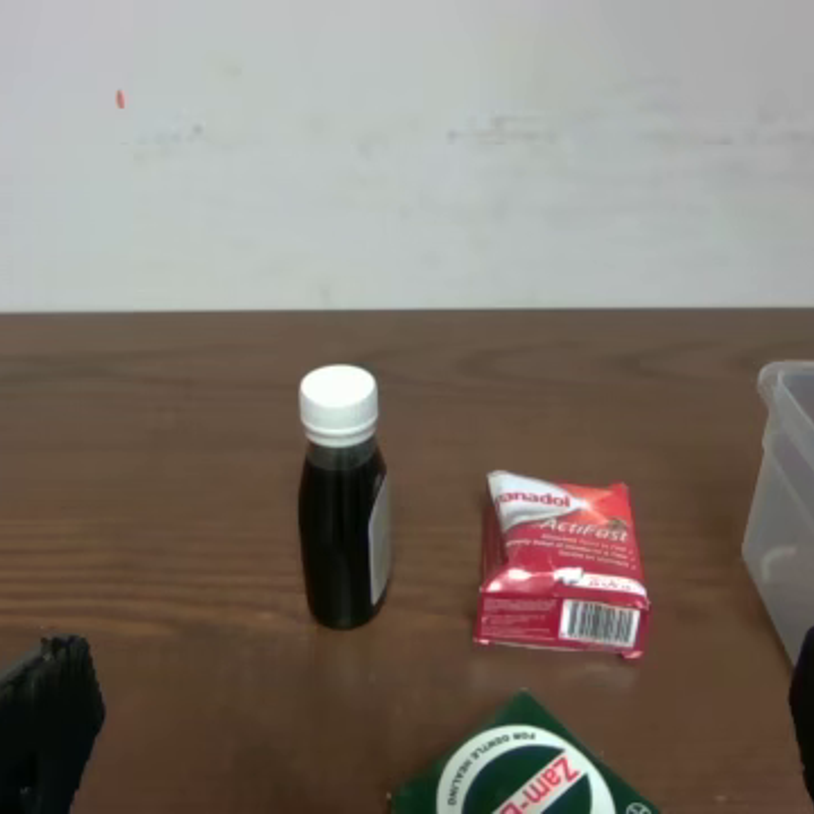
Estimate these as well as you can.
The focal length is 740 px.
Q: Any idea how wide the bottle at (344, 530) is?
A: about 36 millimetres
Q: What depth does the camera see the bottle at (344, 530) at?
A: about 293 millimetres
